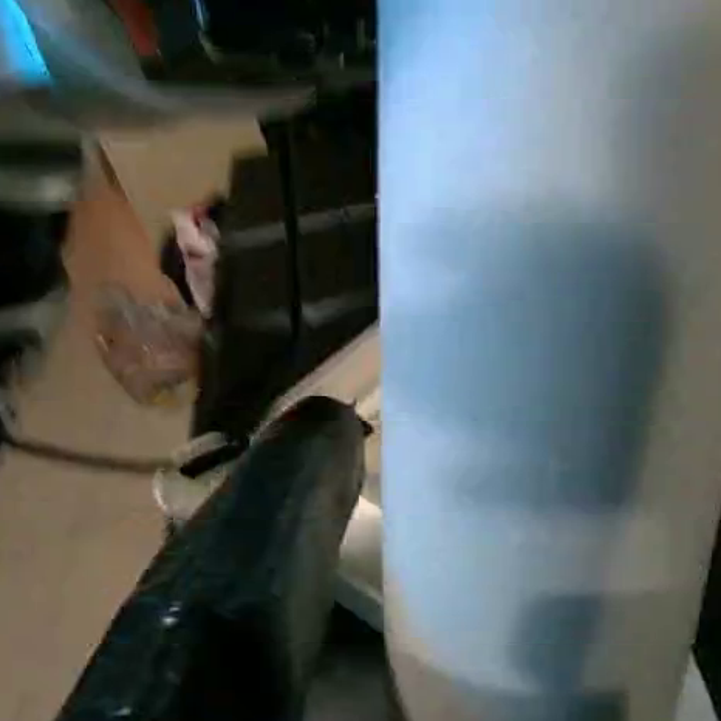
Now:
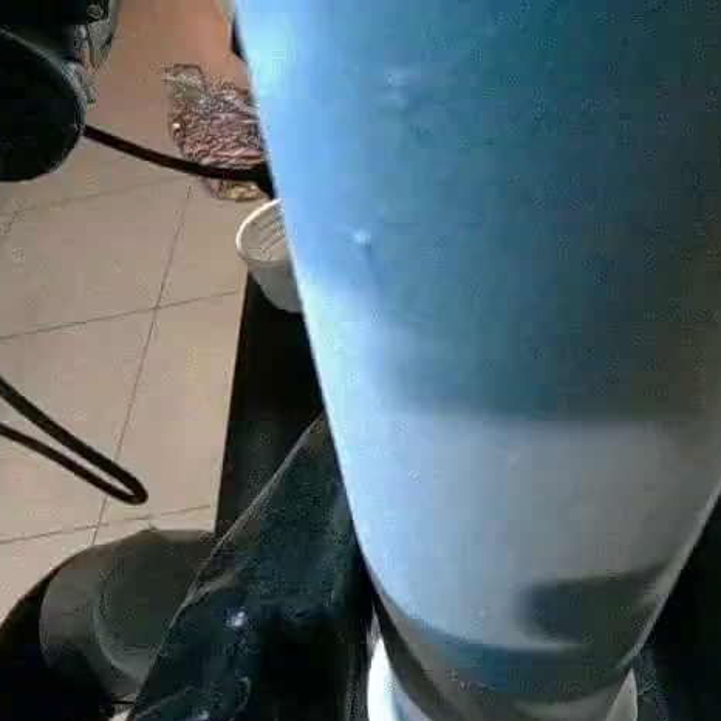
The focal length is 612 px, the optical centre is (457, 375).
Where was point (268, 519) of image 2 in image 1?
on the gripper
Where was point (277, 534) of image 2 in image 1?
on the gripper
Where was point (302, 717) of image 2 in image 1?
on the gripper
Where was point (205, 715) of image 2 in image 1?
on the gripper
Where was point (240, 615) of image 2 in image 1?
on the gripper
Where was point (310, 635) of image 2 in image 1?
on the gripper
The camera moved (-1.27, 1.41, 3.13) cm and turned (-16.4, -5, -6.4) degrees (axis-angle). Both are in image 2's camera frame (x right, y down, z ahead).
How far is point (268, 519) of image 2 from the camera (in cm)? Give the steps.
In image 1: it moves with the camera, so can't triangulate
Depth ≈ 7.2 cm
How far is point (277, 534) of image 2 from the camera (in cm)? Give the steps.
In image 1: it moves with the camera, so can't triangulate
Depth ≈ 6.9 cm
